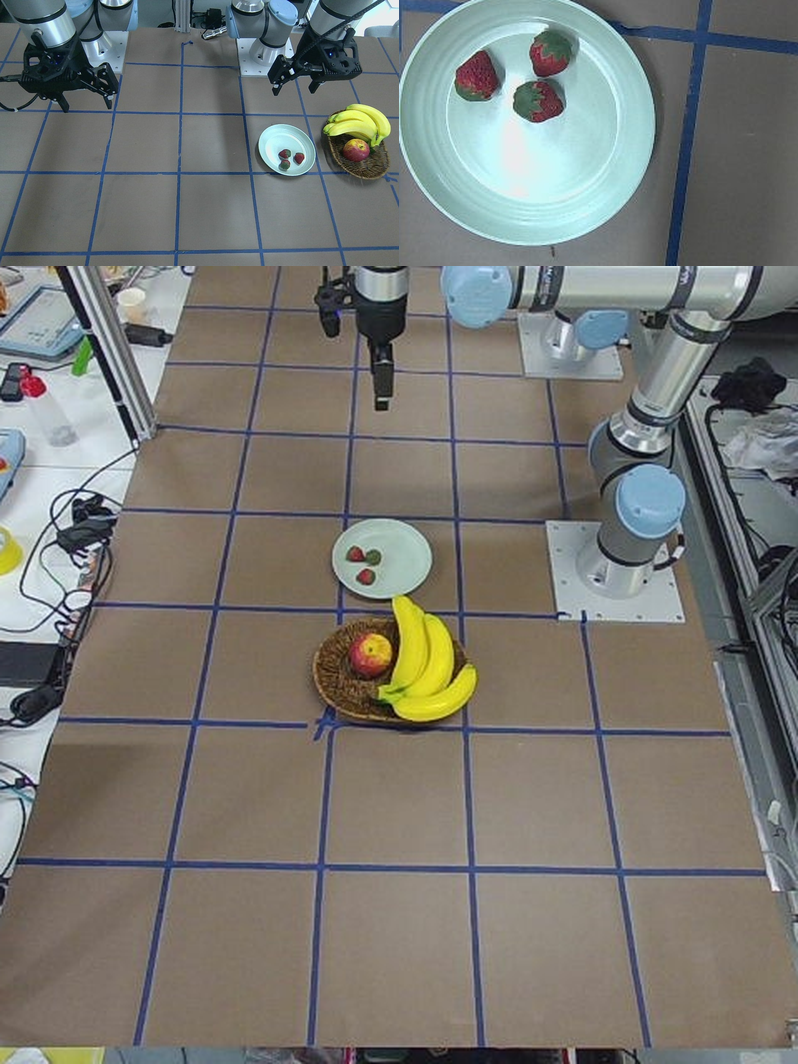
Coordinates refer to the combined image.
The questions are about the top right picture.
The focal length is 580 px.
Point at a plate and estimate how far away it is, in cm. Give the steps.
Pixel: (573, 198)
Edges: (407, 59), (642, 176)
Size in the image = √((642 − 407)² + (176 − 59)²) = 263 px
Actual size ≈ 19.8 cm
Distance from the camera = focal length × actual size / size in the image = 580 × 19.8 / 263 = 43.7 cm
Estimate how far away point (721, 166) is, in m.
0.484
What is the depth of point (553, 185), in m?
0.477
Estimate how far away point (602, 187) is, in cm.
47.3
